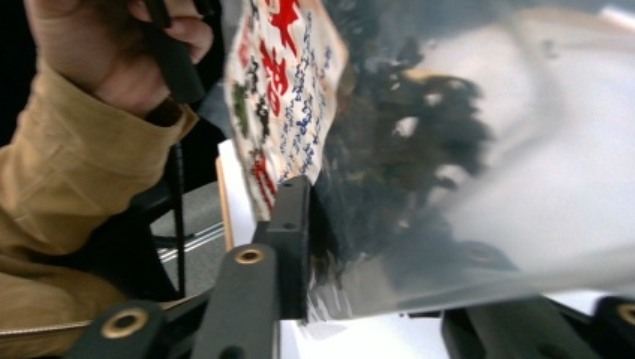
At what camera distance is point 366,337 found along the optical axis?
0.730 ft

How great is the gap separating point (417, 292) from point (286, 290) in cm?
3.0

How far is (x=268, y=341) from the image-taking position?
0.050 meters

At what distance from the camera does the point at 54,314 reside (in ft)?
0.941

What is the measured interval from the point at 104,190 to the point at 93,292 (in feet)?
0.417

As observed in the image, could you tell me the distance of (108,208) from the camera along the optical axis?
0.302 metres

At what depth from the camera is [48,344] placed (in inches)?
10.38

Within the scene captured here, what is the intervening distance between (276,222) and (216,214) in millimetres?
1473

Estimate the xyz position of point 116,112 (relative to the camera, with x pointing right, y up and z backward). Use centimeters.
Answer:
(-14.8, 5.0, -23.8)

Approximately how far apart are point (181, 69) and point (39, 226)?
0.213m

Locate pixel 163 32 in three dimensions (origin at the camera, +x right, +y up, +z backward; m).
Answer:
(-0.099, 0.096, -0.209)

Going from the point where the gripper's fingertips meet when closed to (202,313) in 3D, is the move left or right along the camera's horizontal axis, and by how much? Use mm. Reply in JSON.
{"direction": "left", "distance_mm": 32}

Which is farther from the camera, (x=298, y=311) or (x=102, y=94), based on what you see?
(x=102, y=94)

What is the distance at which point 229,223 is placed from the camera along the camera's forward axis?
367mm

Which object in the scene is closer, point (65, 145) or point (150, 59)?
point (150, 59)

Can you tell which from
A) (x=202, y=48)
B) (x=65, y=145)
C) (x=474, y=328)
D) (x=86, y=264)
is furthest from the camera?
(x=86, y=264)

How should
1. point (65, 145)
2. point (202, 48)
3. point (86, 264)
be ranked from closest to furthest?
point (202, 48) < point (65, 145) < point (86, 264)

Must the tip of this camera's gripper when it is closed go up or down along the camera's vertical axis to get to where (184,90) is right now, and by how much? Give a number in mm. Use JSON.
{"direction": "up", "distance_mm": 74}

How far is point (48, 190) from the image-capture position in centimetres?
27.9

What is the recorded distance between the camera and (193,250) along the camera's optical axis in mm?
1401

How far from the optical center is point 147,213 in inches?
16.35

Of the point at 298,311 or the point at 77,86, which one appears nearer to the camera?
the point at 298,311

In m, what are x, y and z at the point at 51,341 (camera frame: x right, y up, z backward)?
(-0.217, -0.132, -0.265)

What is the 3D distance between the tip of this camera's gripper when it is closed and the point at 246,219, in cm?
26.2

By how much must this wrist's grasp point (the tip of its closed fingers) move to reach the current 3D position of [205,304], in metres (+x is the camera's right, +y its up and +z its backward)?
(-0.031, -0.017, 0.047)

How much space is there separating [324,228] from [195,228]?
147.0 centimetres

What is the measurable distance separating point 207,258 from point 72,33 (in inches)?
49.09
